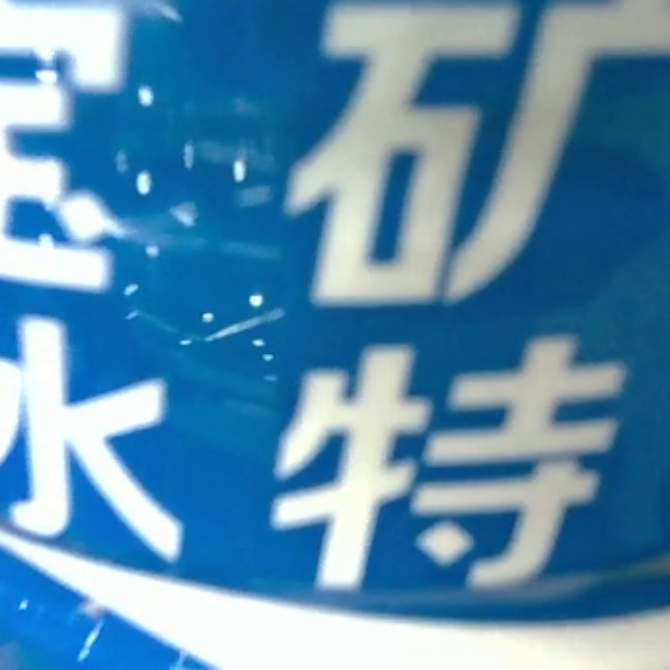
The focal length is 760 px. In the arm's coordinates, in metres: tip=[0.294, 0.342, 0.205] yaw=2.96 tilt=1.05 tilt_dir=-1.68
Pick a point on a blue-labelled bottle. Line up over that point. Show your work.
Blue-labelled bottle: at (400, 242)
Going straight down, the gripper lands at: (422, 584)
Offset right in the picture ~ 0.008 m (as if seen from straight overhead; perspective puts the point's pixel left of the landing spot)
Offset up in the picture ~ 0.007 m
Picture right, in the arm's axes = (cos(yaw), sin(yaw)) = (cos(2.96), sin(2.96)) = (-0.984, 0.181)
Picture up, in the arm's axes = (-sin(yaw), cos(yaw)) = (-0.181, -0.984)
Move = offset right * picture right + offset up * picture up = 0.008 * (-0.984, 0.181) + 0.007 * (-0.181, -0.984) = (-0.009, -0.005) m
Goal = tip + move = (0.294, 0.342) + (-0.009, -0.005) = (0.285, 0.337) m
Distance to move = sqrt((-0.009)**2 + (-0.005)**2) = 0.010 m
Lined up before moving (within 0.02 m)? 0.010 < 0.02, so yes
